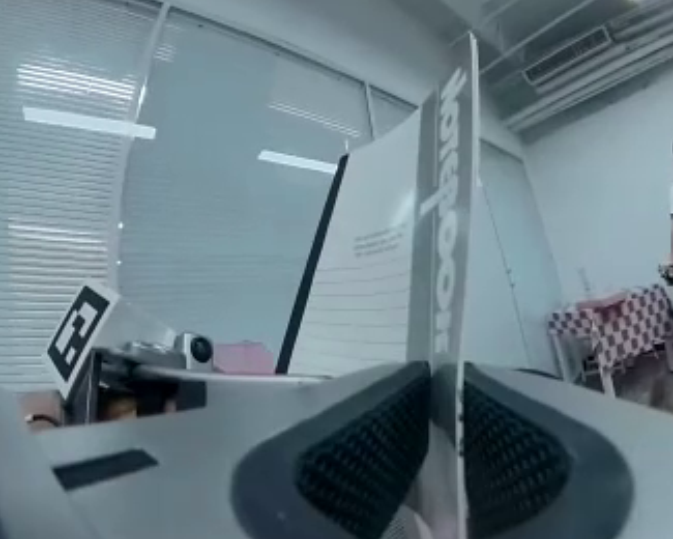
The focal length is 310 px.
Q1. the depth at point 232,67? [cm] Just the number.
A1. 121.2

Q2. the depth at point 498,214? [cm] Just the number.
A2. 215.9

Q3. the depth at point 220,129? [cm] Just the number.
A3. 114.6

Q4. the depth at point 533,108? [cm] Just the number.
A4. 241.1

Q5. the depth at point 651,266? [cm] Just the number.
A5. 185.7

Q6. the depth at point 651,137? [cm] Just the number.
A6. 173.8

